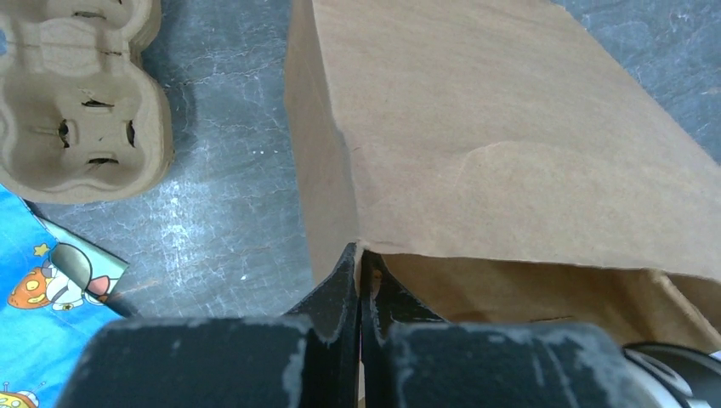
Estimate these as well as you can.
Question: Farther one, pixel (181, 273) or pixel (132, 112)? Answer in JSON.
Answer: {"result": "pixel (181, 273)"}

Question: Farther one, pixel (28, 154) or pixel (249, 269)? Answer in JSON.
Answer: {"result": "pixel (249, 269)"}

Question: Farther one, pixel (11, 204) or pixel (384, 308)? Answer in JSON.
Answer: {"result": "pixel (11, 204)"}

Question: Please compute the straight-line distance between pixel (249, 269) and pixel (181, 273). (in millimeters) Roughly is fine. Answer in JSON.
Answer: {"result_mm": 65}

